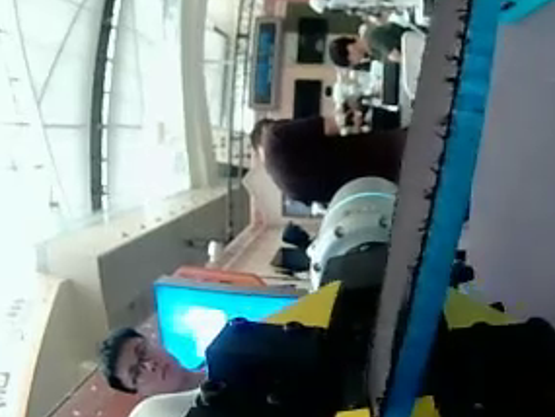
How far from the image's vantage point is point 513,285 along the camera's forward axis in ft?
1.993

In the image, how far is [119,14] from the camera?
693.2cm

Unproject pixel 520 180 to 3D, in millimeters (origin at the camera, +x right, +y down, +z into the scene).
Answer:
(387, -36, 576)

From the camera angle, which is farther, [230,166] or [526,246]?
[230,166]

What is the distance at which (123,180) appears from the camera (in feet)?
25.701

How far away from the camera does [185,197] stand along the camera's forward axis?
25.767 feet

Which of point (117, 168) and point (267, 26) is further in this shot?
point (117, 168)

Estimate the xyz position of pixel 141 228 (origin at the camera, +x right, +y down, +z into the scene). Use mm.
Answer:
(-2483, 436, 7169)

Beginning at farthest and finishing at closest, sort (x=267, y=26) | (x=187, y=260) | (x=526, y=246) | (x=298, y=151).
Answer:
(x=187, y=260)
(x=267, y=26)
(x=298, y=151)
(x=526, y=246)

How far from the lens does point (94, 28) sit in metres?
6.791

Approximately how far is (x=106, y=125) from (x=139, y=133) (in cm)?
70.1

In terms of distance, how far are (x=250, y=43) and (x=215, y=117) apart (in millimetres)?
1564

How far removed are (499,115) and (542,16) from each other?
0.783 ft

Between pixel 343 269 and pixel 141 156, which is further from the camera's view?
pixel 141 156

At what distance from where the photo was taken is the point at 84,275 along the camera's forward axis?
6.423 meters

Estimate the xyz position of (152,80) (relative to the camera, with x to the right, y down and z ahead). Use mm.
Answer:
(-2473, -2273, 7349)

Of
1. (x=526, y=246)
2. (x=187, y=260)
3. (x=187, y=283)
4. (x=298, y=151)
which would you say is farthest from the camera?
(x=187, y=260)

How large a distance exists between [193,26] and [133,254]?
406.6 cm

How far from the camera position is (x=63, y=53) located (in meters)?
6.266

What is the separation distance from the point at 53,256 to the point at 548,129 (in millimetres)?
7313

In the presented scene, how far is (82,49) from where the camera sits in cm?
666.6

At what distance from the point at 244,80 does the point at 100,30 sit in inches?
123.86

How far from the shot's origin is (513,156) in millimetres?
605
